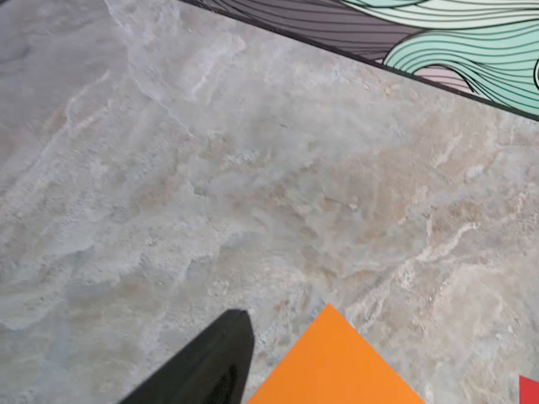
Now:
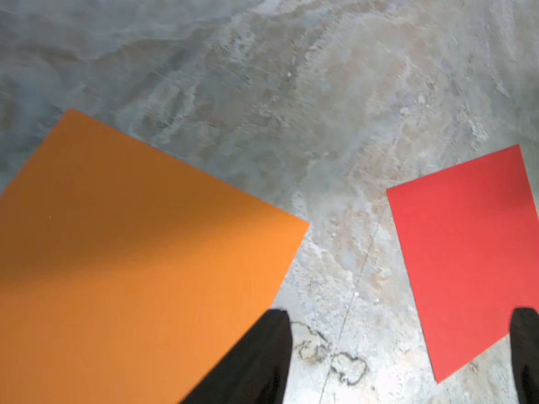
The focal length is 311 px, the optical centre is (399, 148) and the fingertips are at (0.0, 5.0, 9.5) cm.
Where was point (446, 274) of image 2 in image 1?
out of view
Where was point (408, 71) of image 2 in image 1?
[501, 307]
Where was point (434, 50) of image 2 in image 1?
[518, 294]
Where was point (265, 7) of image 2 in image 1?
[421, 256]
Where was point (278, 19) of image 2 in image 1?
[427, 264]
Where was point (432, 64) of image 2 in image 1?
[517, 304]
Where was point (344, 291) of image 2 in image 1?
out of view
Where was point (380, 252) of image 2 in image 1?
out of view
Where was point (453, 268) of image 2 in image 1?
out of view
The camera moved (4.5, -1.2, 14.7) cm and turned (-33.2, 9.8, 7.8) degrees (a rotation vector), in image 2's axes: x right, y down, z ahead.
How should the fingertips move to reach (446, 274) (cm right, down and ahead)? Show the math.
Same point in image 1: out of view, so can't triangulate
Depth by eye ≈ 20.7 cm
Right of the camera ≈ 3.1 cm
Down from the camera ≈ 7.9 cm
Offset = (right, down, depth) − fingertips = (3.1, 7.9, 20.7) − (0.0, 5.0, 9.5) = (3.1, 2.9, 11.2) cm
Between the fingers? no
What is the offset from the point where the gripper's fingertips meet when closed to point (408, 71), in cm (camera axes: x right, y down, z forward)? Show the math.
Same point in image 1: (501, 307)
Lens distortion: small
Corrected for the turn = (501, 307) rotated by (33.2, -9.8, -7.8) degrees = (443, 103)
Disparity in x = 443 − 408 = 35 px
Pixels from centre = 443 − 399 = 44 px
Depth = (focal length × move right − pixels from centre × move ahead) / disparity = (311 × 4.5 − 44 × 14.7) / 35 = (1399.5 − 646.8) / 35 = 752.7 / 35 = 21.5 cm
Right of the camera ≈ 0.6 cm
Down from the camera ≈ -5.0 cm
Offset = (right, down, depth) − fingertips = (0.6, -5.0, 21.5) − (0.0, 5.0, 9.5) = (0.6, -10.0, 12.0) cm
Between the fingers? no
